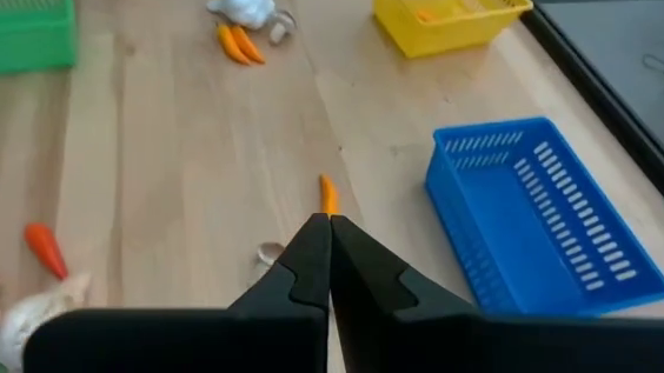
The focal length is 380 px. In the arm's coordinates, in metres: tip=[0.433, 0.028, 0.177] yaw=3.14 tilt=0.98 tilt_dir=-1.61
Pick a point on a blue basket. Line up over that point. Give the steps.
Blue basket: pixel (551, 255)
Spot straight below the gripper: (299, 345)
Error right in the picture ≈ 0.209 m
Error up in the picture ≈ 0.070 m
Picture right, in the arm's axes = (cos(yaw), sin(yaw)) = (cos(3.14), sin(3.14)) = (-1.000, 0.002)
Picture up, in the arm's axes = (-sin(yaw), cos(yaw)) = (-0.002, -1.000)
Move = error right × picture right + error up × picture up = 0.209 × (-1.000, 0.002) + 0.070 × (-0.002, -1.000) = (-0.209, -0.070) m
Target = tip + move = (0.433, 0.028) + (-0.209, -0.070) = (0.224, -0.042) m
Length of the move = √((-0.209)² + (-0.070)²) = 0.220 m
Lined up to begin with (within 0.02 m)? 0.220 ≥ 0.02, so no
